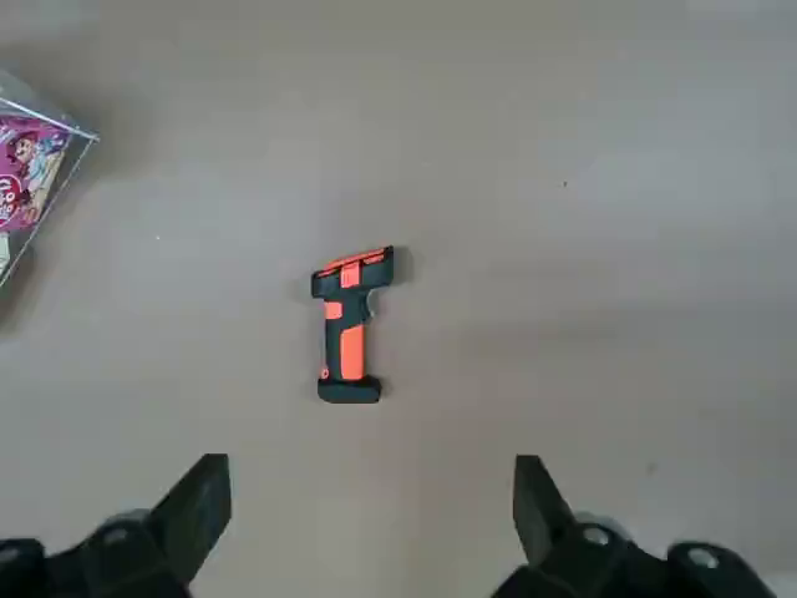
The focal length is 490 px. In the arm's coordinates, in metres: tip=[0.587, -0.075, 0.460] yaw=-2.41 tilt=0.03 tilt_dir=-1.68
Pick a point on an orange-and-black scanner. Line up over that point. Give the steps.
Orange-and-black scanner: pixel (344, 283)
Going straight down, the gripper lands at: (392, 307)
Error right in the picture ≈ -0.054 m
Error up in the picture ≈ 0.035 m
Picture right, in the arm's axes = (cos(yaw), sin(yaw)) = (cos(-2.41), sin(-2.41)) = (-0.744, -0.668)
Picture up, in the arm's axes = (-sin(yaw), cos(yaw)) = (0.668, -0.744)
Move = error right × picture right + error up × picture up = -0.054 × (-0.744, -0.668) + 0.035 × (0.668, -0.744) = (0.064, 0.010) m
Goal = tip + move = (0.587, -0.075) + (0.064, 0.010) = (0.651, -0.065) m
Length of the move = √(0.064² + 0.010²) = 0.065 m
Lined up to begin with (within 0.02 m)? 0.065 ≥ 0.02, so no
